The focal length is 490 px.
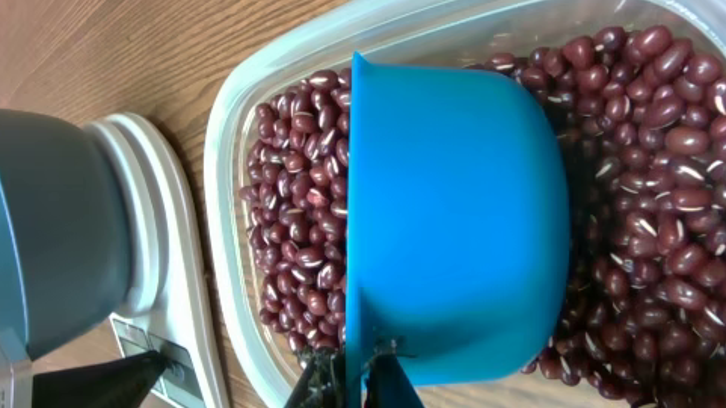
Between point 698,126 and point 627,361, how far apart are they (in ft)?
0.175

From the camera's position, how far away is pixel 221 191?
163mm

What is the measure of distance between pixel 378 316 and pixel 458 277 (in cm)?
1.7

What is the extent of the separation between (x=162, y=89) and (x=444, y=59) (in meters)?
0.264

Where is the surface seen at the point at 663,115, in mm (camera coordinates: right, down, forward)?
(61, -18, 97)

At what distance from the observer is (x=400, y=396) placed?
72mm

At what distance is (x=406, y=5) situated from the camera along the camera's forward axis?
0.329ft

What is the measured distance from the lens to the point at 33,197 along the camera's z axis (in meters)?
0.260

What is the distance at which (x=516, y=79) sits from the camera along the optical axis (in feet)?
0.398

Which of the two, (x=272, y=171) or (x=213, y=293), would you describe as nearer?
(x=272, y=171)

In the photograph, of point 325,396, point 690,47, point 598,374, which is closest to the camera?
point 325,396

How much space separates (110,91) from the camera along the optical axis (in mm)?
401

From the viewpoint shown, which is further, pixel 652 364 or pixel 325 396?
pixel 652 364

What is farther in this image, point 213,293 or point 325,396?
point 213,293

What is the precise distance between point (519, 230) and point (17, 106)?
0.721 metres

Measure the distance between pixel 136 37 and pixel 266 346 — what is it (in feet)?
0.932

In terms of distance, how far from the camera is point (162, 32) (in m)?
0.325

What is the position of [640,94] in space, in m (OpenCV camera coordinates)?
(0.058, -0.023, 0.100)

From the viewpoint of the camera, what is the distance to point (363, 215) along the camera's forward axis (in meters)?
0.090

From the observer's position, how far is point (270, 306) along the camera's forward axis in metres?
0.154

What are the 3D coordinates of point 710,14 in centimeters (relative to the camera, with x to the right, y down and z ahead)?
(4.8, -2.6, 6.6)

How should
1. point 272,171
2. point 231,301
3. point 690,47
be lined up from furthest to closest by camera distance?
point 231,301, point 272,171, point 690,47

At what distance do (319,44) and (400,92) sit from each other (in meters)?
0.033
